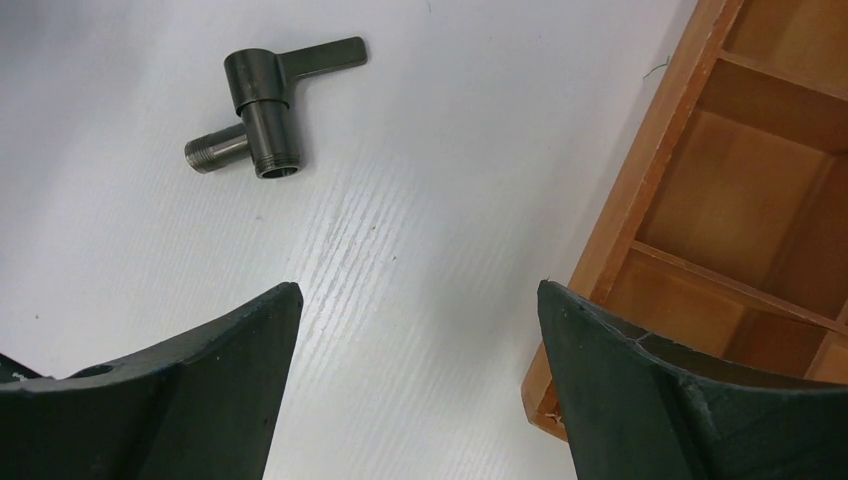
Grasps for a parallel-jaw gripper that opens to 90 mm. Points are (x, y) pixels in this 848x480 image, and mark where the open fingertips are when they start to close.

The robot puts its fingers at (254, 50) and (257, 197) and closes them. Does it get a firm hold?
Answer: Yes

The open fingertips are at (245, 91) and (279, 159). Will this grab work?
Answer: No

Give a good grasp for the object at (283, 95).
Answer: [[226, 94], [314, 111]]

